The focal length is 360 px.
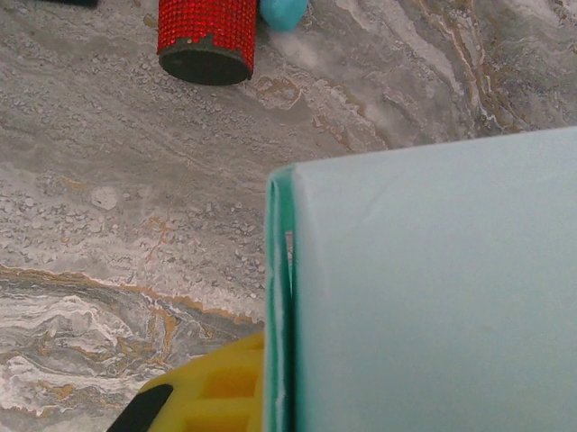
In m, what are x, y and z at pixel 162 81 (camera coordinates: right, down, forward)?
(-0.060, -0.062, 0.161)

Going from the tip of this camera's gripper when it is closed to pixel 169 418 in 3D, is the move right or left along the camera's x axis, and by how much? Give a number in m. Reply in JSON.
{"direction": "left", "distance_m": 0.020}

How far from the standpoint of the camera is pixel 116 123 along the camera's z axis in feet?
0.51

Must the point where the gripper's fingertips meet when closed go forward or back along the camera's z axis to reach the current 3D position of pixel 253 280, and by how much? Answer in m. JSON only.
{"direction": "forward", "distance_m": 0.077}

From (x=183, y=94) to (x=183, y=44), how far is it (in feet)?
0.12

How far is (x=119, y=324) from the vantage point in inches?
6.12

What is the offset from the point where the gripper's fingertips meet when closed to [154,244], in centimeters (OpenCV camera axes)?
(-6.4, -2.2, 6.7)

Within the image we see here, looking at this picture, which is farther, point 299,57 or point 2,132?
point 299,57

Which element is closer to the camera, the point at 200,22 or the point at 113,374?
the point at 200,22

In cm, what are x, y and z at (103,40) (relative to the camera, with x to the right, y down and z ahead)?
(-8.4, -7.9, 15.6)

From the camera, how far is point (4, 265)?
0.477ft

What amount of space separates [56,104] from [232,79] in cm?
7.6

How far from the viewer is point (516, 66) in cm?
20.9

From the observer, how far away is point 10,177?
146mm

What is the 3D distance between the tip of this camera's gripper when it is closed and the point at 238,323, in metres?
0.08

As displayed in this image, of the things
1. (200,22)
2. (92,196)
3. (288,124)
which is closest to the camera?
(200,22)

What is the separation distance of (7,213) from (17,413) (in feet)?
0.27

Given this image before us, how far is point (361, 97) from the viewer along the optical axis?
185 millimetres

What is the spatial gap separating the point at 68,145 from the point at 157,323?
0.09 metres

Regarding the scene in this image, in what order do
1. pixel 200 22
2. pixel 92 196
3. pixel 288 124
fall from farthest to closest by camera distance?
1. pixel 288 124
2. pixel 92 196
3. pixel 200 22

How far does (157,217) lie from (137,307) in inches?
1.62

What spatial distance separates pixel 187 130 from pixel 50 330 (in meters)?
0.10

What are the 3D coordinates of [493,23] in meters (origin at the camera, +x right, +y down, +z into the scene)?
(0.118, -0.113, 0.206)

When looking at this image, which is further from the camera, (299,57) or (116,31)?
(299,57)

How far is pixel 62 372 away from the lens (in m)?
0.15

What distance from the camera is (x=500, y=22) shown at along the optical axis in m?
0.21

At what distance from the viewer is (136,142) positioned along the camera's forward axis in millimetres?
158
